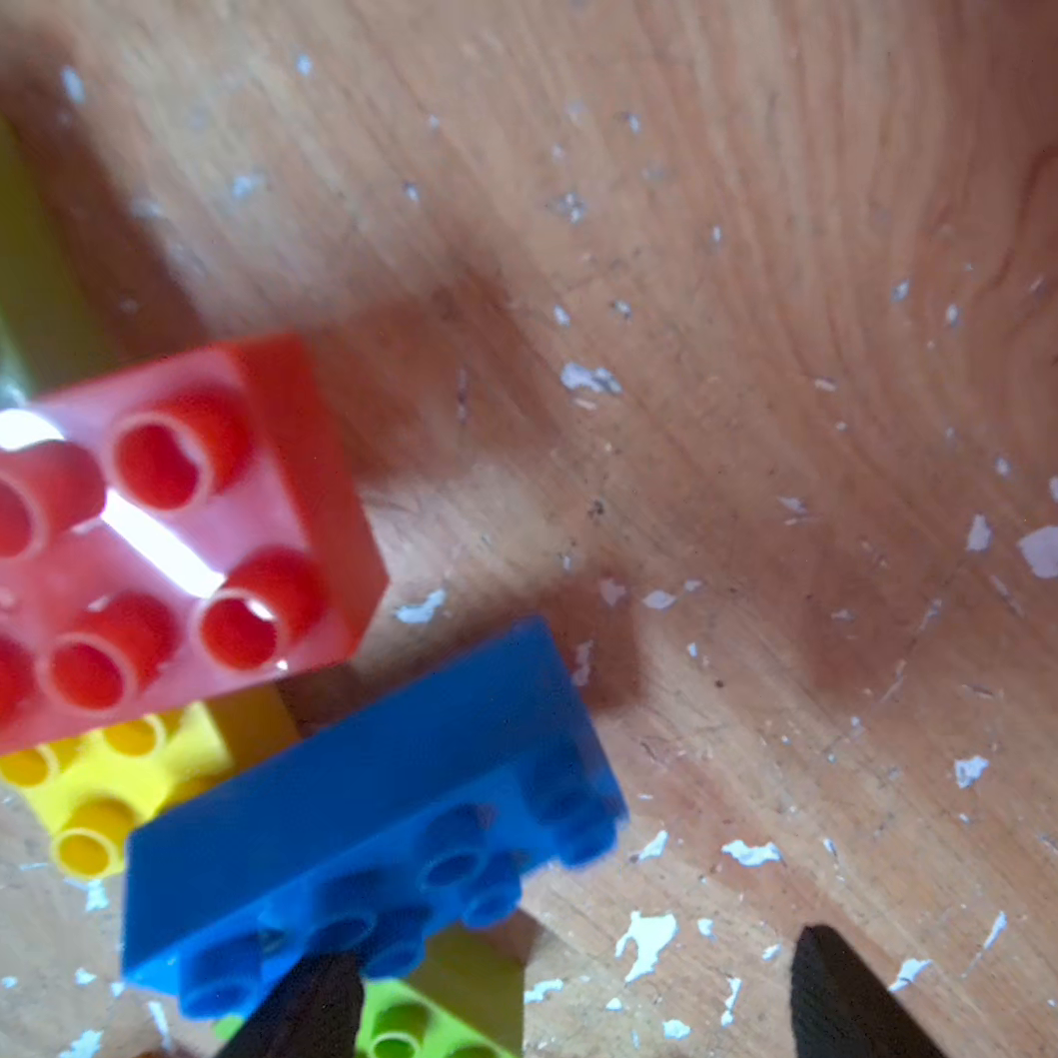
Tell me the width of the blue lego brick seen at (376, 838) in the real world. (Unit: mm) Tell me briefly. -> About 34 millimetres.
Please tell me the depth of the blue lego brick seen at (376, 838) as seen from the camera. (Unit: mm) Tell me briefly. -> Roughly 89 millimetres from the viewpoint.
